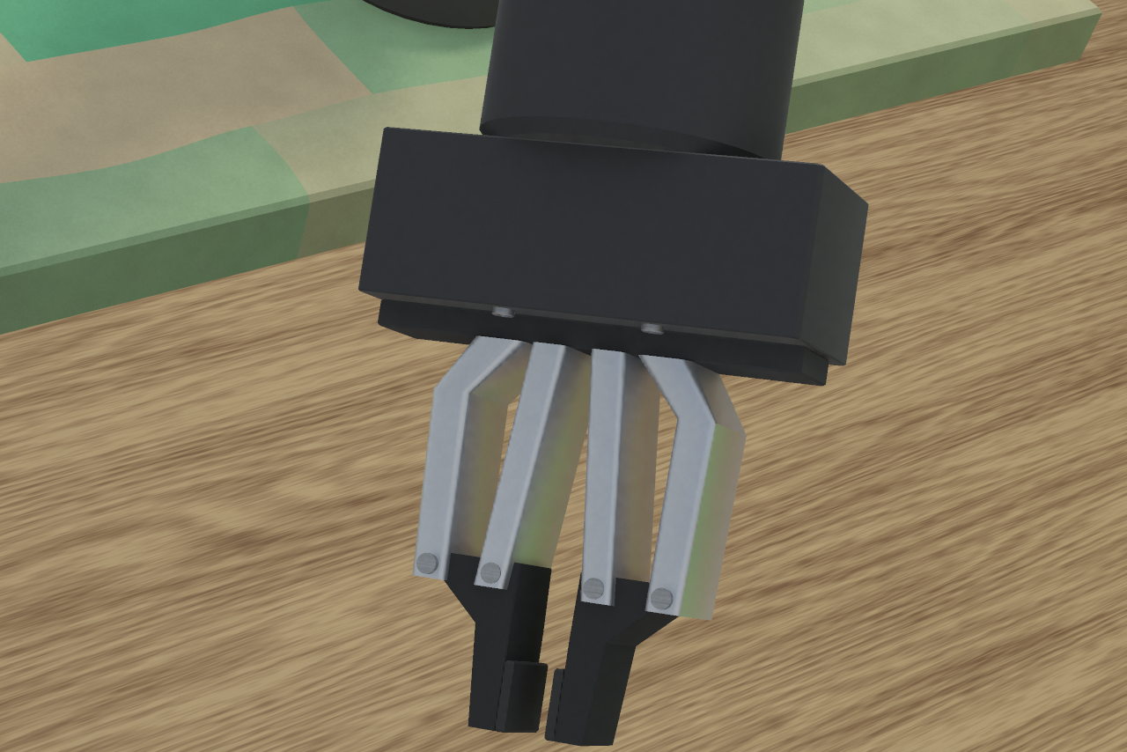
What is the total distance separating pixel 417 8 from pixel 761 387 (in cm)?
136.8

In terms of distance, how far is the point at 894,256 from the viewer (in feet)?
8.255

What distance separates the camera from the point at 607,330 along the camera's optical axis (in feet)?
1.770

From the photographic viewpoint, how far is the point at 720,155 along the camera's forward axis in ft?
1.721

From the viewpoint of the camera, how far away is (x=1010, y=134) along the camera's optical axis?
2.746 meters

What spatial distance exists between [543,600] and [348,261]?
1740 mm

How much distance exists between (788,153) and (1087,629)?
0.652 meters

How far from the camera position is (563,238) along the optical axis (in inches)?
21.01

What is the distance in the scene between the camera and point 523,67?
1.751 feet

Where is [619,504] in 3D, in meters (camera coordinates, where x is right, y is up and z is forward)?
(0.012, -0.027, 0.533)

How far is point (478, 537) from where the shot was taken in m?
0.559

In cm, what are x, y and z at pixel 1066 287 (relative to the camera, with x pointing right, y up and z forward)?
(50.9, 9.0, 255.8)

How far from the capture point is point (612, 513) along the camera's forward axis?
0.531m

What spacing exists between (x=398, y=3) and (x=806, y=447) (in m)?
1.339

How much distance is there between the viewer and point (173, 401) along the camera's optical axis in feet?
6.835

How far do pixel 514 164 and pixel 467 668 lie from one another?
143.9cm

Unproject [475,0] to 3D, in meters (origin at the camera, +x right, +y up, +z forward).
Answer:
(-0.034, 0.144, 0.967)

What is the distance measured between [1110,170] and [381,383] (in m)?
0.975
